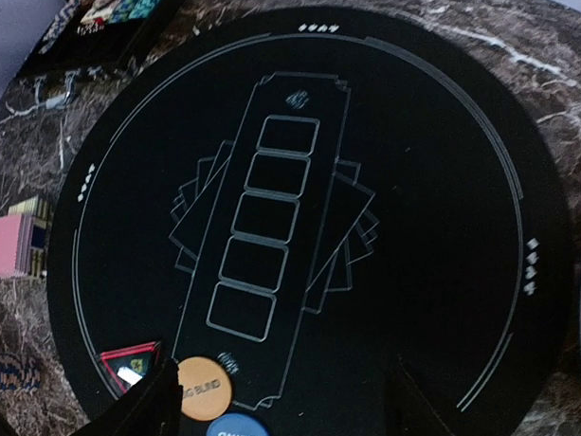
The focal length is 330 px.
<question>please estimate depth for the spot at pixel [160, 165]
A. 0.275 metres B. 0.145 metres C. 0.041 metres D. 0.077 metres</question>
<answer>A. 0.275 metres</answer>
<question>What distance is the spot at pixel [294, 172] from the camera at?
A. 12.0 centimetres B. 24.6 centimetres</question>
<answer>B. 24.6 centimetres</answer>
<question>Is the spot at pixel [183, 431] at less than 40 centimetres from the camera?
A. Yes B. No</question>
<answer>A. Yes</answer>
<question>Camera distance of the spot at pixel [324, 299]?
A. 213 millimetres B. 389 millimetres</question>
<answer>A. 213 millimetres</answer>
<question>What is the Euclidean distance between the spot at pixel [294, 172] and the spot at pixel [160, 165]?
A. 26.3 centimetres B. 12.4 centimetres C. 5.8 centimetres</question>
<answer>B. 12.4 centimetres</answer>
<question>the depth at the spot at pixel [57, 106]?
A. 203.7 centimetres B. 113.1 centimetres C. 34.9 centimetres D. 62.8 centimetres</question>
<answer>C. 34.9 centimetres</answer>
